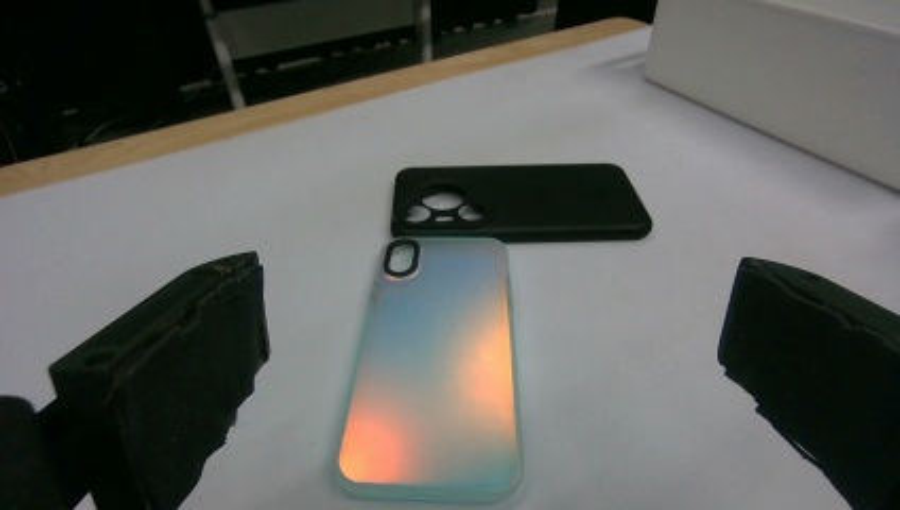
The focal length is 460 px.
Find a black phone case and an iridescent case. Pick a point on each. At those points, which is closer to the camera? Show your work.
Black phone case: pixel (542, 202), depth ~ 30.0 cm
Iridescent case: pixel (429, 449), depth ~ 18.3 cm
Compare the depths: 18.3 < 30.0
Answer: iridescent case
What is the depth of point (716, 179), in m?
0.338
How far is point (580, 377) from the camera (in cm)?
21.7
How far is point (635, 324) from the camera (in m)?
0.240
